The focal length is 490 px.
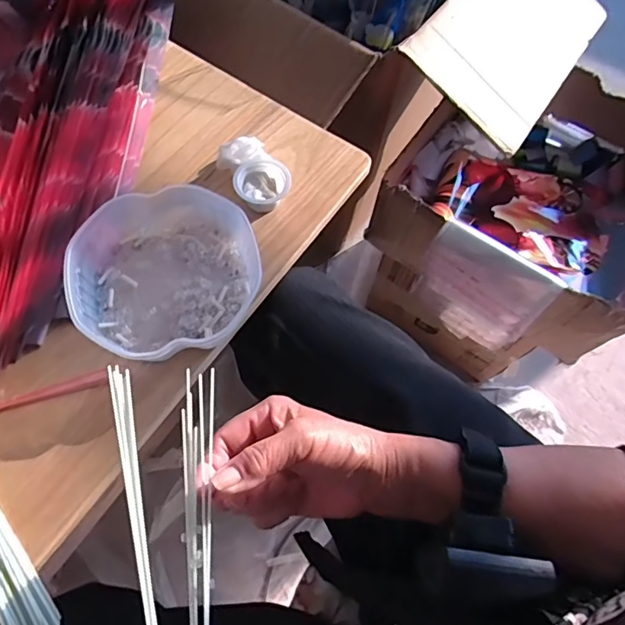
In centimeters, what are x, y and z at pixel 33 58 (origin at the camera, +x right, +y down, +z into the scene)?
(-28.8, -26.3, 48.7)

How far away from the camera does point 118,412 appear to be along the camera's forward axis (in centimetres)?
28.6

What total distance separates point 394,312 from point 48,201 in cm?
65.8

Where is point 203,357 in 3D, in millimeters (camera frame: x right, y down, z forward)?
(-95, 39, 427)

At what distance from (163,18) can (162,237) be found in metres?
0.298

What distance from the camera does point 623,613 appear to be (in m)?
0.192

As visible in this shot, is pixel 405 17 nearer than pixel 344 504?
No

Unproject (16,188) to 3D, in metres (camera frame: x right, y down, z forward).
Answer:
(-0.263, -0.111, 0.426)

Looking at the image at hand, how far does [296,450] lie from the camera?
29.0 cm

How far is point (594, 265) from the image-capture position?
0.689m

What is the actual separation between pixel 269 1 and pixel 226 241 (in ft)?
1.304

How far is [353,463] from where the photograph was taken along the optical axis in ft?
0.982

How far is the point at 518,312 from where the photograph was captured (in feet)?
1.902

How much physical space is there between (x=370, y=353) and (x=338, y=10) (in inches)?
25.07

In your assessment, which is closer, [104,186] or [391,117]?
[104,186]

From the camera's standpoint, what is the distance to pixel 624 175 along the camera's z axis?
779 millimetres

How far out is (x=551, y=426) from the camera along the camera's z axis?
936 mm

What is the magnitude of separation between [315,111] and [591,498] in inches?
20.45

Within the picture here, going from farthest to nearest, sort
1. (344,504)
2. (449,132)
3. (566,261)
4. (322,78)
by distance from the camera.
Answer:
1. (449,132)
2. (566,261)
3. (322,78)
4. (344,504)

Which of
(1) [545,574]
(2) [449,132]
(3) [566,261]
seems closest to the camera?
(1) [545,574]

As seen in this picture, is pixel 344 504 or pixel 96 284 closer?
pixel 344 504

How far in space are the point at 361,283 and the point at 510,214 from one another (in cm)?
35.6

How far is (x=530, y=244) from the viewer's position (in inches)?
28.33
